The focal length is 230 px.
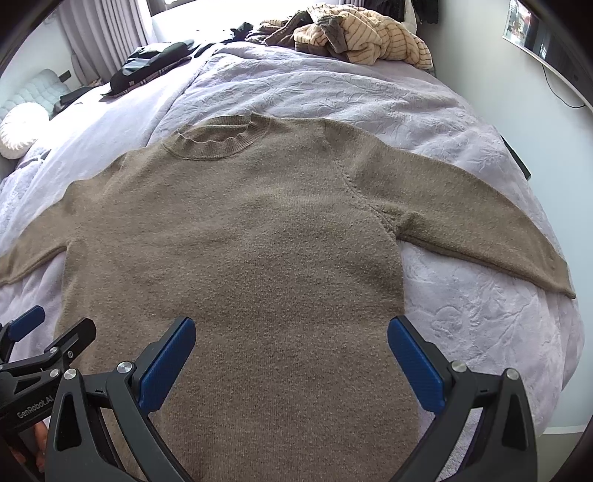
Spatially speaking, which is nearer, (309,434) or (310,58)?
(309,434)

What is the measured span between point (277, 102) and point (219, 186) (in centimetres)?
19.2

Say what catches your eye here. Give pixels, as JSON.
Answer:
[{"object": "screen", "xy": [549, 41]}]

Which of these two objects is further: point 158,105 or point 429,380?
point 158,105

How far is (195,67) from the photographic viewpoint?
46.1 cm

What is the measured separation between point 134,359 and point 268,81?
47.4cm

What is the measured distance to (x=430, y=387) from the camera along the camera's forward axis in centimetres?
6.2

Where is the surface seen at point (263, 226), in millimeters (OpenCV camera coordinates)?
(-27, -27, 222)

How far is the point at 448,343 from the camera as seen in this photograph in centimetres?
15.1

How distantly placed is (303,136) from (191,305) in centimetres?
24.4

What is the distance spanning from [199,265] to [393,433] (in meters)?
0.219

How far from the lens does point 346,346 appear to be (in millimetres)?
163

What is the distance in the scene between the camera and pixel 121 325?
0.174 metres

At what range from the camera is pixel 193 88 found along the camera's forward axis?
0.413m

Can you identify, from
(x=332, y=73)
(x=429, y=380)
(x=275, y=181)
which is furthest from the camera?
(x=332, y=73)

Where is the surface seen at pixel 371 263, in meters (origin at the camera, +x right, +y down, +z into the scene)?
(0.070, 0.008, 0.191)

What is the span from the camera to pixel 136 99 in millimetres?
400

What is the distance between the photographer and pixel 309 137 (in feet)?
0.901
